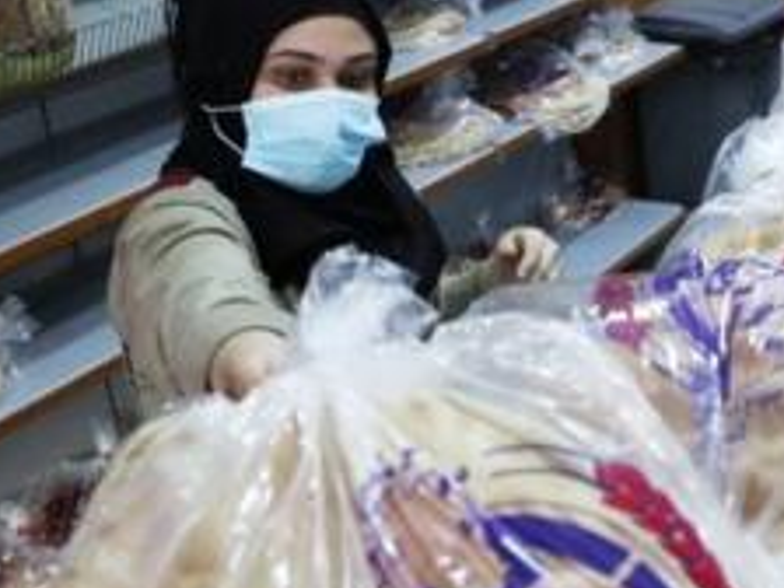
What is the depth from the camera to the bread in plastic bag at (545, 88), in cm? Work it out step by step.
Edges: (491, 56), (601, 118)
Actual size across the view ≈ 29.8 cm
Apparent size = √((601 - 491)² + (118 - 56)²) = 126 px
Focal length ≈ 1280 px
Depth = focal length · actual size / apparent size = 1280 · 29.8 / 126 = 302.7 cm
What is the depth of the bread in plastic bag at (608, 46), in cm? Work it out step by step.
Edges: (576, 57), (632, 13)
Actual size across the view ≈ 18.4 cm
Apparent size = √((632 - 576)² + (57 - 13)²) = 71 px
Depth = focal length · actual size / apparent size = 1280 · 18.4 / 71 = 331.7 cm
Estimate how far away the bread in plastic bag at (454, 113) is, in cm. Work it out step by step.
Edges: (403, 165), (476, 98)
Actual size across the view ≈ 21.2 cm
Apparent size = √((476 - 403)² + (165 - 98)²) = 99 px
Depth = focal length · actual size / apparent size = 1280 · 21.2 / 99 = 274.1 cm
